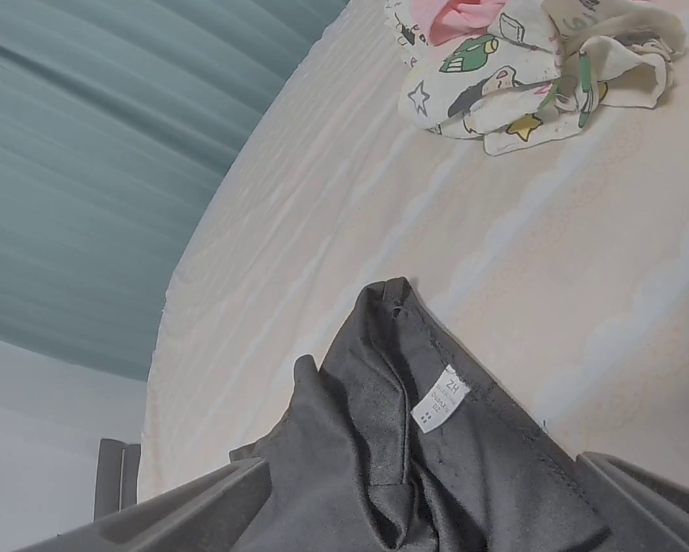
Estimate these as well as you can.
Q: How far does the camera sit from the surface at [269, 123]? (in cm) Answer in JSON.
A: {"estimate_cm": 91.6}
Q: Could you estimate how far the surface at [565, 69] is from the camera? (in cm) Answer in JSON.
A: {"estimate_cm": 13.1}
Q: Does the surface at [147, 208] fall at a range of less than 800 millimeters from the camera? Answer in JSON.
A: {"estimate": false}
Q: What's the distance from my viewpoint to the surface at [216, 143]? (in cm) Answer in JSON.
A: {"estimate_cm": 143.6}
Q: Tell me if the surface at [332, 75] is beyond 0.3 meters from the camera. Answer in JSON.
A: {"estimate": true}
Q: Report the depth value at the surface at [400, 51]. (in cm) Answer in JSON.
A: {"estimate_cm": 37.0}
